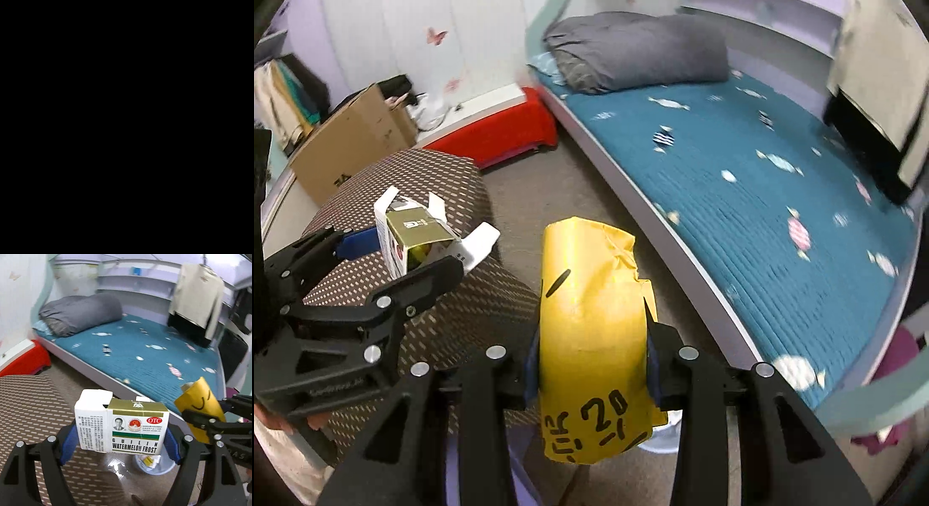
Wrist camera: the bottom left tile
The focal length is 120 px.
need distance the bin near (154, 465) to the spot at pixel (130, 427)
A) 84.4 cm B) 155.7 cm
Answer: A)
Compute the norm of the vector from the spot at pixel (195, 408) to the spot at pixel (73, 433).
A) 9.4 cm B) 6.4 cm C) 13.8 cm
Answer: C)
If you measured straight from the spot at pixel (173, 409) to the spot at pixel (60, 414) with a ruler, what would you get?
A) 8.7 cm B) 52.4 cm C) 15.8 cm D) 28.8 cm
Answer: B)
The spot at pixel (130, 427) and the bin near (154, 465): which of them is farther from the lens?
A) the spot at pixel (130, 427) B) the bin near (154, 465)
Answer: B)
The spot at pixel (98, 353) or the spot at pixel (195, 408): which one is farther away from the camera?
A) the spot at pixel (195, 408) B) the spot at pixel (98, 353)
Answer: B)
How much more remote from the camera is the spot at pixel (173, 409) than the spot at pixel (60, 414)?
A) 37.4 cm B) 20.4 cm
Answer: A)
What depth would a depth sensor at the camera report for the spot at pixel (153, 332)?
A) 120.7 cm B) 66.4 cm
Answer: A)
